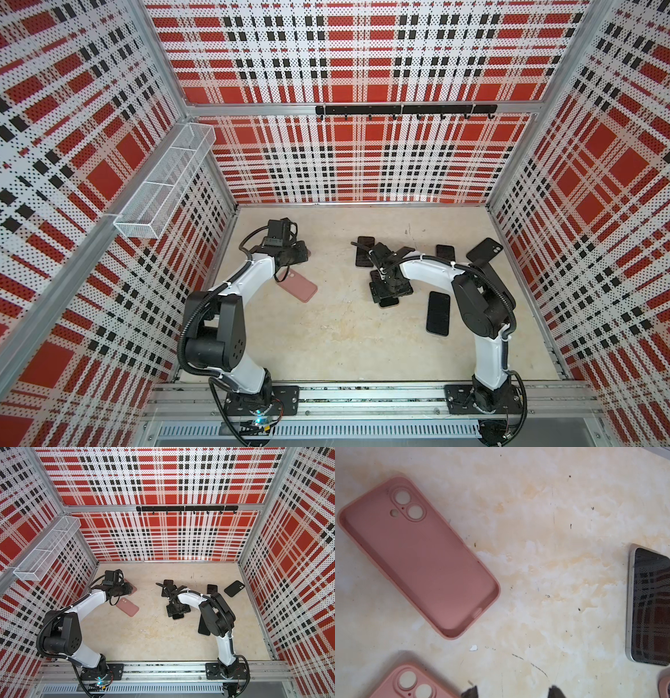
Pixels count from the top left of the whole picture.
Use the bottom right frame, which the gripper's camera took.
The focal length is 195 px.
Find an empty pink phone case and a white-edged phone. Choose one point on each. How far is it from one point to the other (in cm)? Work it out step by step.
Empty pink phone case: pixel (417, 556), depth ≈ 19.0 cm
White-edged phone: pixel (651, 607), depth ≈ 26.4 cm
Difference across the image ≈ 28.6 cm
Depth difference = 26.4 − 19.0 = 7.4 cm
Straight-line distance = √(difference across the image² + depth difference²) = √(28.6² + 7.4²) = 29.5 cm
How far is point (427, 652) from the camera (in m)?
0.183
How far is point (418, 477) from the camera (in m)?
0.205
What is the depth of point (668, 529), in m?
0.313
